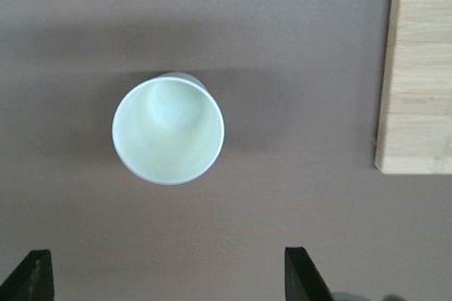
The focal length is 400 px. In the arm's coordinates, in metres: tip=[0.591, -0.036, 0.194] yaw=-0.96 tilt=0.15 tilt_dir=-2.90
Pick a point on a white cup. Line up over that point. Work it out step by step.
White cup: pixel (167, 123)
Where the gripper would land: (190, 126)
Error right in the image ≈ -0.020 m
Error up in the image ≈ 0.001 m
Image right, in the arm's axes = (cos(yaw), sin(yaw)) = (cos(-0.96), sin(-0.96)) = (0.574, -0.819)
Image up, in the arm's axes = (-sin(yaw), cos(yaw)) = (0.819, 0.574)
Move = error right * image right + error up * image up = -0.020 * (0.574, -0.819) + 0.001 * (0.819, 0.574) = (-0.011, 0.017) m
New position = tip + move = (0.591, -0.036) + (-0.011, 0.017) = (0.580, -0.019) m
Length of the move = sqrt((-0.011)^2 + 0.017^2) = 0.02025 m
Already lined up (within 0.02 m)? 0.02025 >= 0.02, so no
